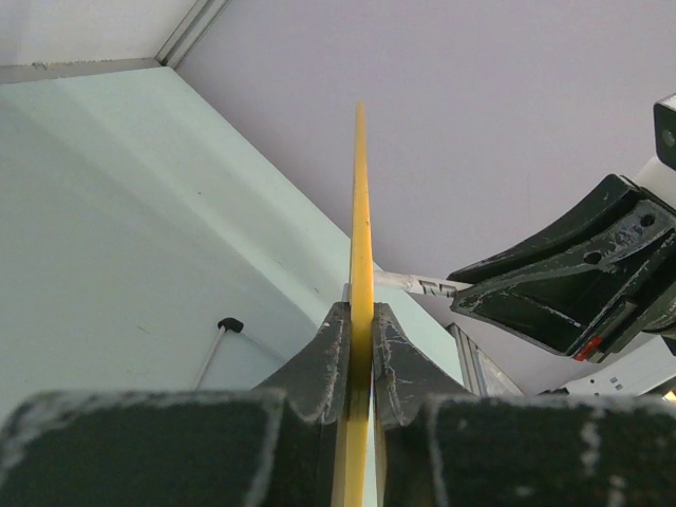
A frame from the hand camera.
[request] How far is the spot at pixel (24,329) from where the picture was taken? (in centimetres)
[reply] 29.6 centimetres
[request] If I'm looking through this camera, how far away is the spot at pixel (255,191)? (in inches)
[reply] 26.4 inches
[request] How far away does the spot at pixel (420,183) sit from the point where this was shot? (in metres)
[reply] 0.825 metres
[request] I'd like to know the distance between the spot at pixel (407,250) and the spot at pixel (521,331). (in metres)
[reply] 0.613 metres
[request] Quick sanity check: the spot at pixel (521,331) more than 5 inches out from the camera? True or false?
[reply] true
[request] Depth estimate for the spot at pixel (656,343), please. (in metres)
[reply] 0.556 metres
